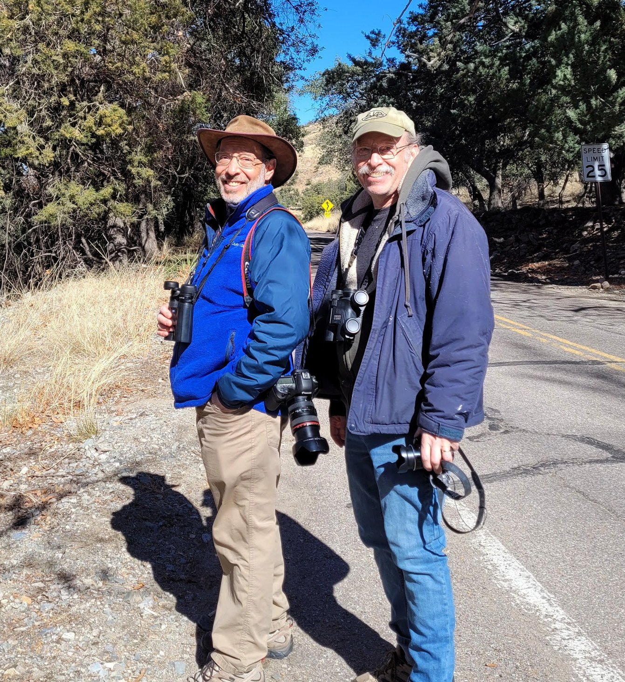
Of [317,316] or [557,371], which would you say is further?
[557,371]

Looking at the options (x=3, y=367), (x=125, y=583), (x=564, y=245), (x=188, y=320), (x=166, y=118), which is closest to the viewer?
(x=188, y=320)

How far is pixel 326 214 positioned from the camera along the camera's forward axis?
39375 millimetres

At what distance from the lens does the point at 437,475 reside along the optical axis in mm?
2180

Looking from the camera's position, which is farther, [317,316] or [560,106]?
[560,106]

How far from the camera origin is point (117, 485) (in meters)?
4.25

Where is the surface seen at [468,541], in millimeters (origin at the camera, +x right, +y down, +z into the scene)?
(899, 1157, 3766)

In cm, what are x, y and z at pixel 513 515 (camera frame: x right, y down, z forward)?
(124, 108, 402)

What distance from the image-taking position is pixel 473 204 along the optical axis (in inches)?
1494

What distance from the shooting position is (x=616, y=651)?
2.76 meters

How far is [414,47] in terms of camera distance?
2353 centimetres

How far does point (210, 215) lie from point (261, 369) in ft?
2.87

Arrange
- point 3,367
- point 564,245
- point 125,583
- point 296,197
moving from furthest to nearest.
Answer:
point 296,197 → point 564,245 → point 3,367 → point 125,583

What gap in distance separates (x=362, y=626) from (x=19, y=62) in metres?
13.2

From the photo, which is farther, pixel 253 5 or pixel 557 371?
pixel 253 5

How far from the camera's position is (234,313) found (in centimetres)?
249

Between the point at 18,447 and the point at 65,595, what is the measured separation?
7.12 ft

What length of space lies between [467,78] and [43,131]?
13353mm

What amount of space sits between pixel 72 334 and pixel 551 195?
3408 centimetres

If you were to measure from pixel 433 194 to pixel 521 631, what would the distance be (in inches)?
78.6

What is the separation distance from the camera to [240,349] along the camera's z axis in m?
2.44

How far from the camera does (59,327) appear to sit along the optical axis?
8.18 metres

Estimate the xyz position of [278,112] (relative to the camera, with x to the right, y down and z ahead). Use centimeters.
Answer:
(-111, -757, 2161)
